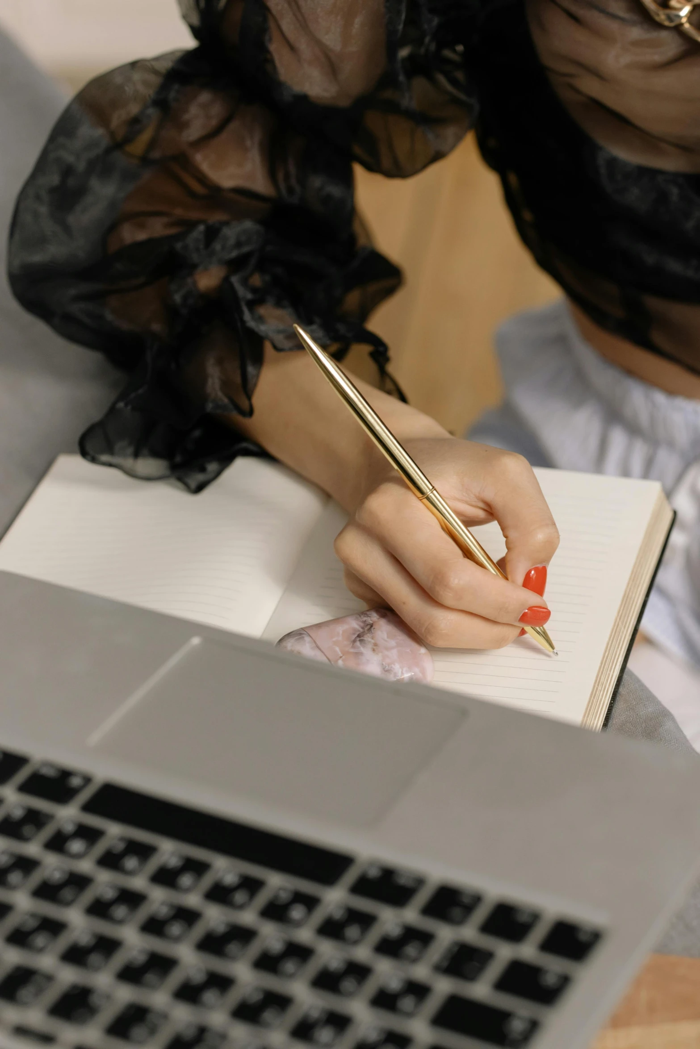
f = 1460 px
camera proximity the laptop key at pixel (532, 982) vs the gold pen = laptop key
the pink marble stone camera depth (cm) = 49.1
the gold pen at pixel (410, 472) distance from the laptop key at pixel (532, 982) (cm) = 19.1
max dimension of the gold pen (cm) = 14.2
